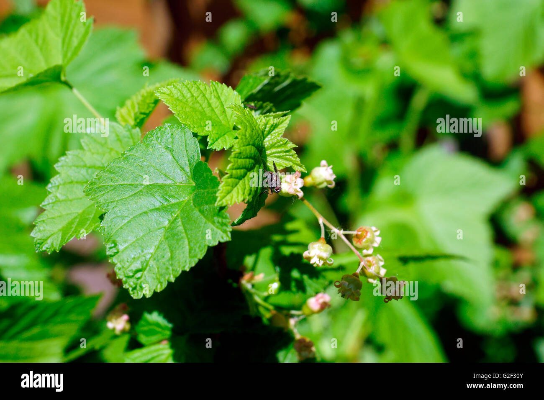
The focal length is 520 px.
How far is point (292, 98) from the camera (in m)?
0.163
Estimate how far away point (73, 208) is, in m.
0.143
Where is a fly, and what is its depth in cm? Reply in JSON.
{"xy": [272, 181], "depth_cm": 13.6}
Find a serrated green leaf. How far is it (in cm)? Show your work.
Position in the image: (158, 209)
Edge pixels: (147, 296), (170, 124)
Apparent size = √((170 - 147)² + (296 - 124)²) = 174 px
True size ≈ 4.3 cm
Depth = focal length × true size / apparent size = 520 × 4.3 / 174 = 12.9 cm
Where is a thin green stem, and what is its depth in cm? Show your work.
Position in the image: (332, 228)
Edge pixels: (302, 198), (364, 260)
Apparent size = √((364 - 302)² + (260 - 198)²) = 88 px
True size ≈ 2.4 cm
Depth = focal length × true size / apparent size = 520 × 2.4 / 88 = 14.2 cm
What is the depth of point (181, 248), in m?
0.128
